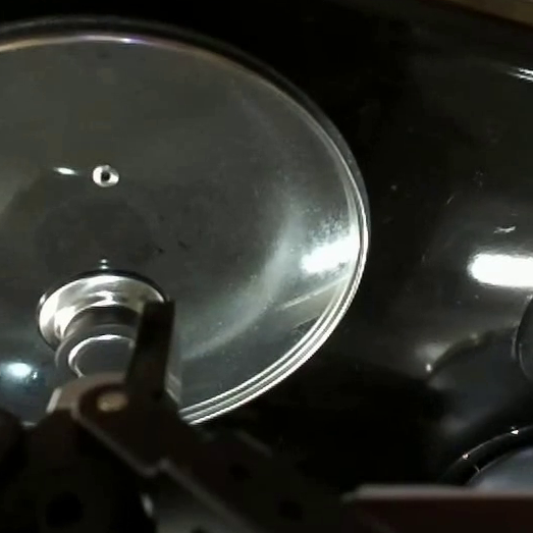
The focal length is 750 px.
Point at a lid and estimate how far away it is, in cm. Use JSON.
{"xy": [85, 170], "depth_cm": 31.9}
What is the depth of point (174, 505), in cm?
9.4
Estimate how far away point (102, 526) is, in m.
0.116
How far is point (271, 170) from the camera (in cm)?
34.8
